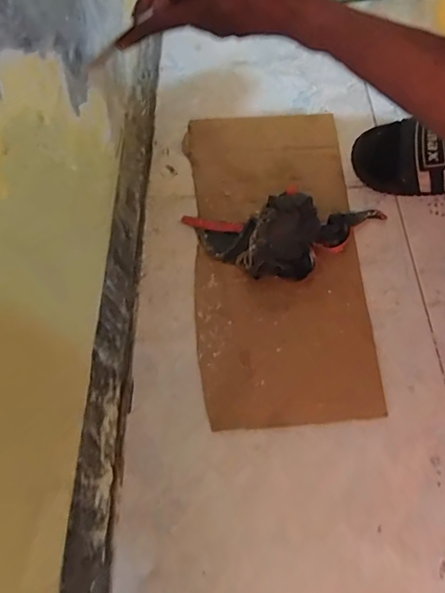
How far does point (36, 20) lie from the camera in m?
0.281

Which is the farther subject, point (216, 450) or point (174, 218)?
point (174, 218)

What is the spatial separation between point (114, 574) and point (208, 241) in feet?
0.932

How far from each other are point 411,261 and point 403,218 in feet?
0.179

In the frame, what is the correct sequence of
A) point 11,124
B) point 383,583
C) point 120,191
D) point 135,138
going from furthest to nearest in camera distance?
1. point 135,138
2. point 120,191
3. point 383,583
4. point 11,124

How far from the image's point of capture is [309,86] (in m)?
0.603

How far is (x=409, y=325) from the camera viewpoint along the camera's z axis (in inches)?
18.94

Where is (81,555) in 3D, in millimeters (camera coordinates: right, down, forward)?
(-89, 160, 387)

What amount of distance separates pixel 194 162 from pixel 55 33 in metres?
0.277

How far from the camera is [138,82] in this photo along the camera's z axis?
1.779 feet

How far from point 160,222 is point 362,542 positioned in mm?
353

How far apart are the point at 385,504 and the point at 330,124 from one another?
413mm

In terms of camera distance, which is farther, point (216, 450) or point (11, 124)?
point (216, 450)

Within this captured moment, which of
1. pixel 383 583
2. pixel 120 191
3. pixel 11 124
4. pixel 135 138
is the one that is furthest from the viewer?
pixel 135 138

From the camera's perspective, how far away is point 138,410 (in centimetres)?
48.2

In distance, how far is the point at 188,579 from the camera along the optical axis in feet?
1.411

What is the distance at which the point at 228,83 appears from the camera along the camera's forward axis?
24.46 inches

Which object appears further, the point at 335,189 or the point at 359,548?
the point at 335,189

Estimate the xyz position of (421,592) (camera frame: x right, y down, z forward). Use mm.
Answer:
(155, 213, 410)

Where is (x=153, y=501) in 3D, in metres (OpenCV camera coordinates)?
(-0.051, 0.155, 0.455)

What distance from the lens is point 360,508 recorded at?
1.421ft

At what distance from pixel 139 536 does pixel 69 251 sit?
0.779 ft

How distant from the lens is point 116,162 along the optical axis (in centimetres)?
45.8
